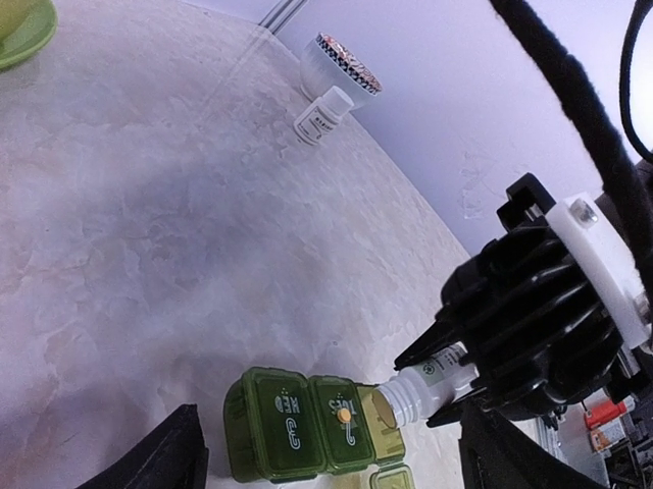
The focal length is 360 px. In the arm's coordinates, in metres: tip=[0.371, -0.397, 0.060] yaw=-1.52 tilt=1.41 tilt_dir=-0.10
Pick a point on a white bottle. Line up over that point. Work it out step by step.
White bottle: at (322, 116)
Going straight down, the gripper lands at: (332, 423)
Gap right in the image ~ 0.006 m, ignoring height (the point only appears left of the landing spot because of the viewpoint)
Gap up in the image ~ 0.298 m
Image right, in the arm's axes = (cos(yaw), sin(yaw)) = (cos(-1.52), sin(-1.52)) = (0.051, -0.999)
Image up, in the arm's axes = (-sin(yaw), cos(yaw)) = (0.999, 0.051)
Move = gap right * image right + gap up * image up = 0.006 * (0.051, -0.999) + 0.298 * (0.999, 0.051) = (0.298, 0.009) m
New position = tip + move = (0.371, -0.397) + (0.298, 0.009) = (0.669, -0.388) m
Length of the move = sqrt(0.298**2 + 0.009**2) = 0.298 m
Lined up before moving (within 0.02 m)? 0.298 >= 0.02, so no
